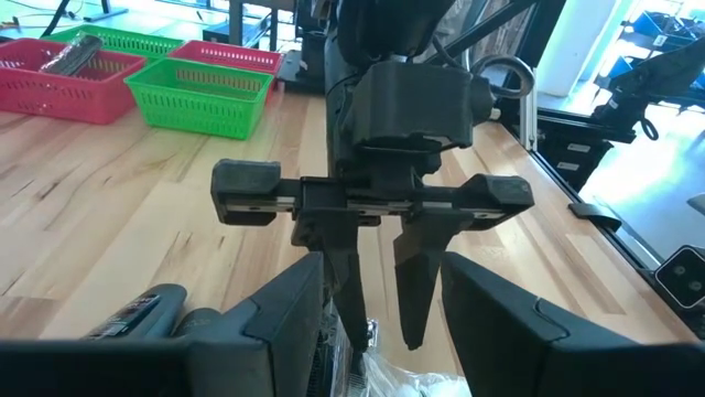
* **proximity winner pixel (665,57) vs pixel (158,117):** Pixel (158,117).
* **pixel (331,70) depth estimate:** 9.2 in.
* **pixel (501,31) to pixel (665,57) dist:** 12.2 in.
* **proximity winner pixel (30,233) vs pixel (501,31):** Pixel (30,233).
* **Euclidean distance pixel (30,233) to pixel (158,117):** 7.8 in.
* **farther target (pixel (506,107), pixel (650,179)):** Pixel (650,179).
* **d(pixel (331,70), pixel (506,107)):** 20.6 in.
